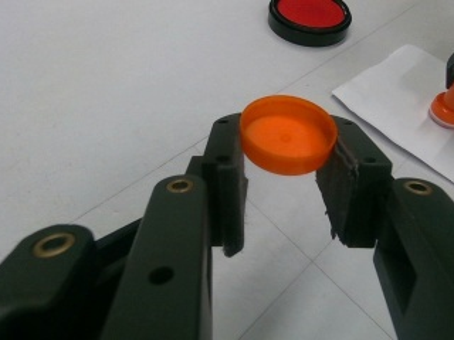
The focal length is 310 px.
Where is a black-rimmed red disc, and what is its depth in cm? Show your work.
Position in the image: (309, 21)
Opposite edges: (270, 23), (349, 23)
Size in pixels = 349 - 270 = 79 px
Physical size ≈ 6.4 cm
Depth = focal length * physical size / size in pixels = 310 * 6.4 / 79 = 25.1 cm
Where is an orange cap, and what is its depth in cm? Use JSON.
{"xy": [277, 112], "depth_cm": 10.9}
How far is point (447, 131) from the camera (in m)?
0.206
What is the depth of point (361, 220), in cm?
8.8
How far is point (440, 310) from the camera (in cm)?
5.4
